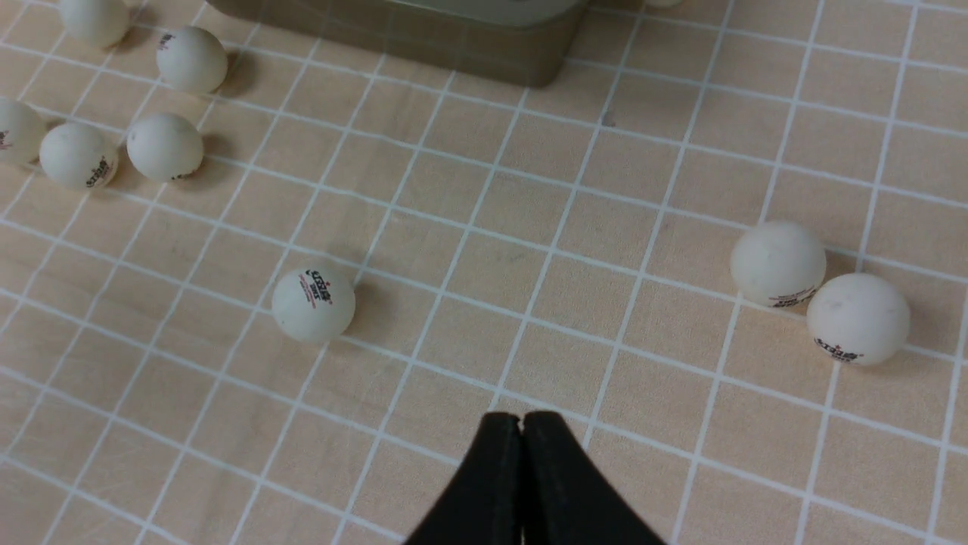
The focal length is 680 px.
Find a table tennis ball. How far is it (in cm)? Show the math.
Position in the image: (858, 311)
Opposite edges: (858, 273), (858, 363)
Size in the image = 363 - 273 = 90 px
Actual size ≈ 3.8 cm
Distance from the camera = focal length × actual size / size in the image = 680 × 3.8 / 90 = 28.7 cm
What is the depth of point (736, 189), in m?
0.354
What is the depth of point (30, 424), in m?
0.371
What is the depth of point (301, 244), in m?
0.384
